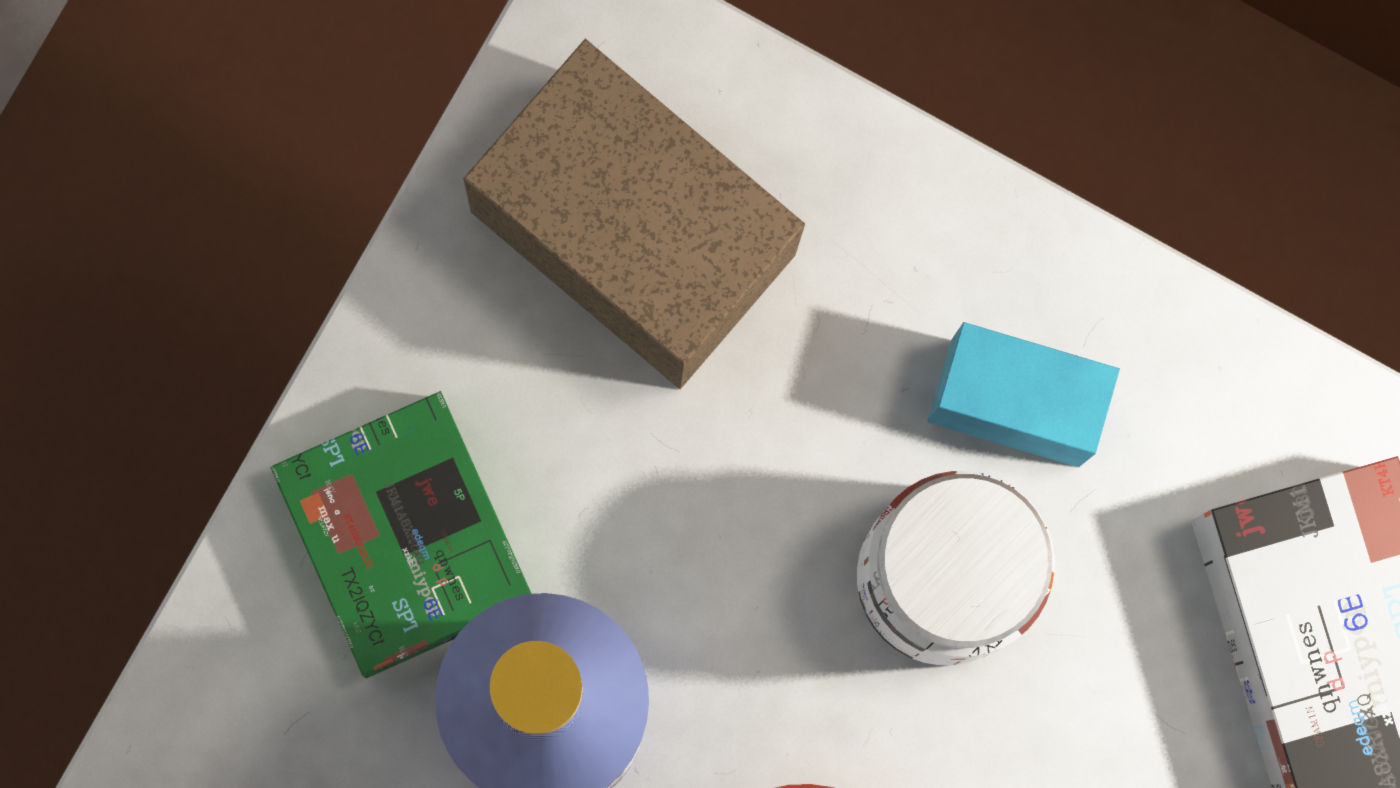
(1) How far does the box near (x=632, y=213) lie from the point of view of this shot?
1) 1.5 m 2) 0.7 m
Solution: 1)
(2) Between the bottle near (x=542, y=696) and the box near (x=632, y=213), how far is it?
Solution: 0.3 m
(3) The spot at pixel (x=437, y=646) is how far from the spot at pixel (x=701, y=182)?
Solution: 0.2 m
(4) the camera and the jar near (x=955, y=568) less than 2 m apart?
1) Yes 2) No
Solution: 1)
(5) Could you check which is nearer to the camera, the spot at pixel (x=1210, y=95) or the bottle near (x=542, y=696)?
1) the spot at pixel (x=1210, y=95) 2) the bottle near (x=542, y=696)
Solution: 2)
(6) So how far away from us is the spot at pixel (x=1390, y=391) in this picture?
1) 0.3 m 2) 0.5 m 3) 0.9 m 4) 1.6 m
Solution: 4)
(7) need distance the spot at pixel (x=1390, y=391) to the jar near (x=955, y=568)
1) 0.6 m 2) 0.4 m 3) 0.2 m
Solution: 3)
